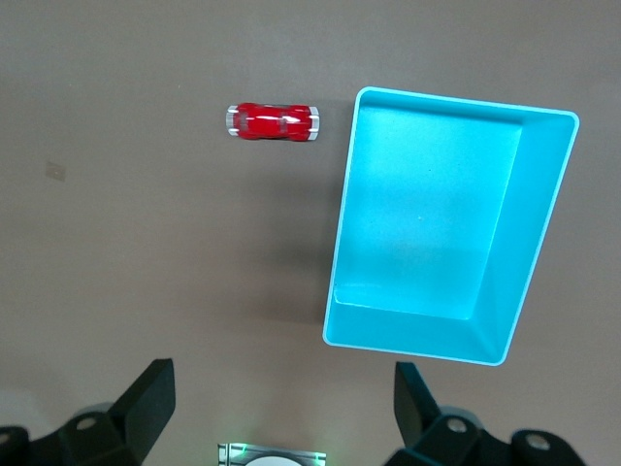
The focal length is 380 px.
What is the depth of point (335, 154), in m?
0.519
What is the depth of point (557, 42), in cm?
46.4
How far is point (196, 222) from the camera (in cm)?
55.9
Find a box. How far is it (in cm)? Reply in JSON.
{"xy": [539, 223], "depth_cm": 44.1}
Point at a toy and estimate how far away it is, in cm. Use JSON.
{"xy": [273, 124], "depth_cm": 45.7}
